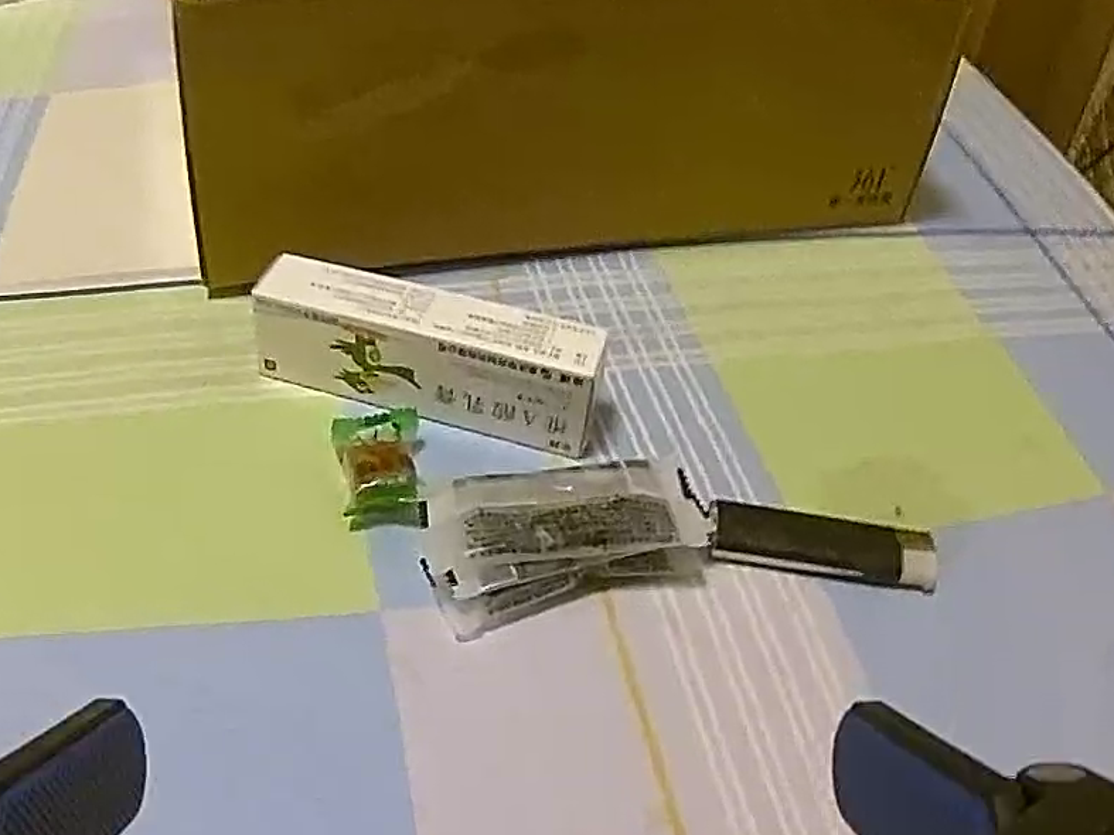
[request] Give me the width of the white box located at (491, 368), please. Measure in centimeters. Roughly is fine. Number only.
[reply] 4
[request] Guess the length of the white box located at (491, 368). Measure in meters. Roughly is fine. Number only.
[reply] 0.12
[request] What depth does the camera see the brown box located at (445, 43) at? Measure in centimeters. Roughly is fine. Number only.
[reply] 36
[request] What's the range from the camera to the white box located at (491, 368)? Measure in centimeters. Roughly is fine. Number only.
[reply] 36
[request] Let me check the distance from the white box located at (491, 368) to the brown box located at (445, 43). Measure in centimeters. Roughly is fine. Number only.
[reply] 12
